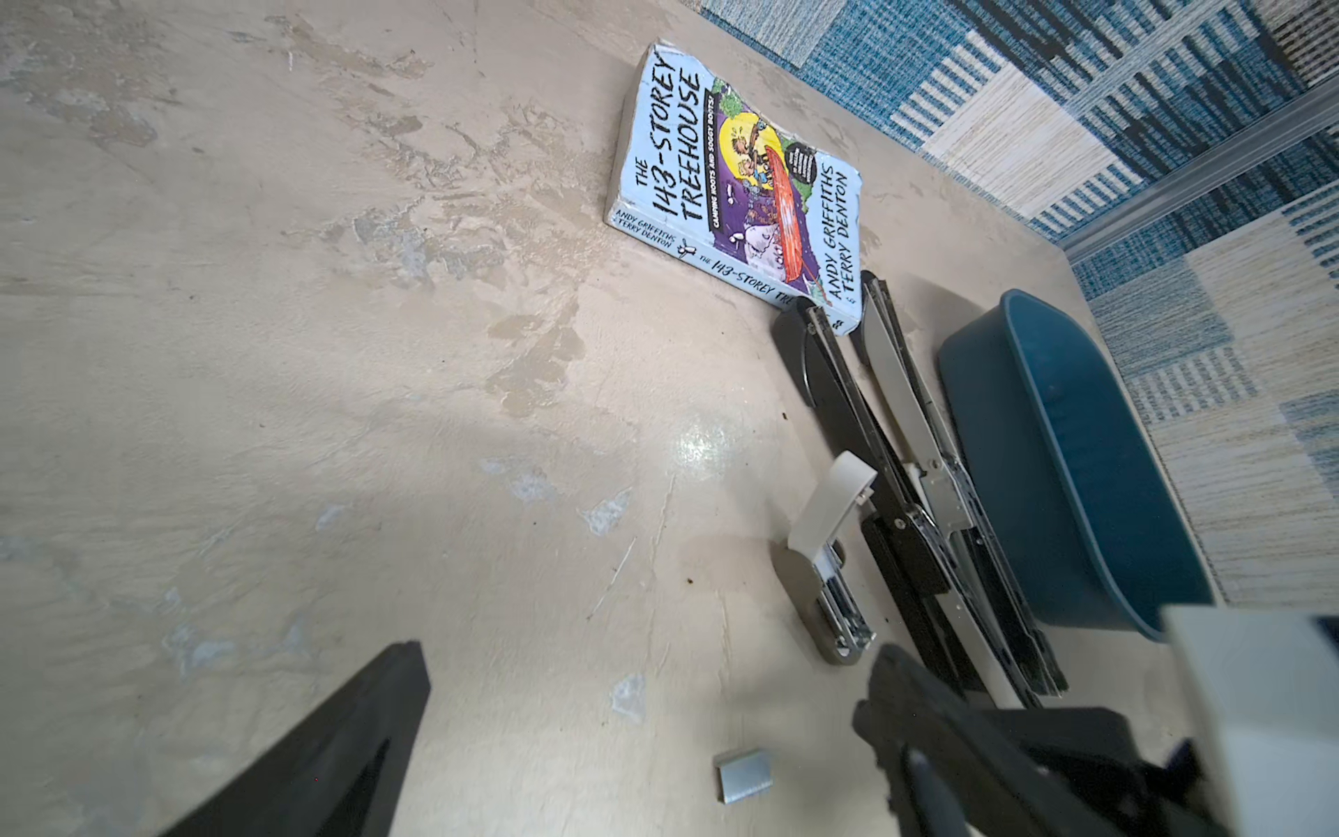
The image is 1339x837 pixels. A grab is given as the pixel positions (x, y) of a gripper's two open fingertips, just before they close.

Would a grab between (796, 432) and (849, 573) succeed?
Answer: Yes

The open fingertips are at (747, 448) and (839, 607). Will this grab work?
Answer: No

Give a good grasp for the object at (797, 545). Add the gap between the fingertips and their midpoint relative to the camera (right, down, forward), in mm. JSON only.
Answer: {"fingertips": [[795, 435], [862, 567]], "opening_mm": 66, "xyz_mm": [90, 44, 229]}

